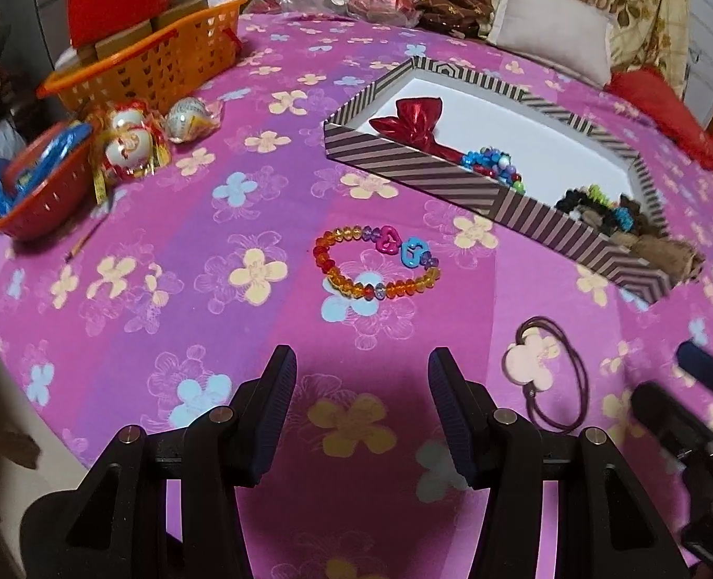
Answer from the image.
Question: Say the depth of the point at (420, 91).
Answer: Around 337 mm.

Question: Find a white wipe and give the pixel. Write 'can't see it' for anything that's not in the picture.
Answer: can't see it

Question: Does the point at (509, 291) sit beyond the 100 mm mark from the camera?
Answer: Yes.

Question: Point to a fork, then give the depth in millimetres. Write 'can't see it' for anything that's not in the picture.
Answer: can't see it

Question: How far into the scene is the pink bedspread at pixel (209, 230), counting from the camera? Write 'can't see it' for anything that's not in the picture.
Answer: Around 219 mm.

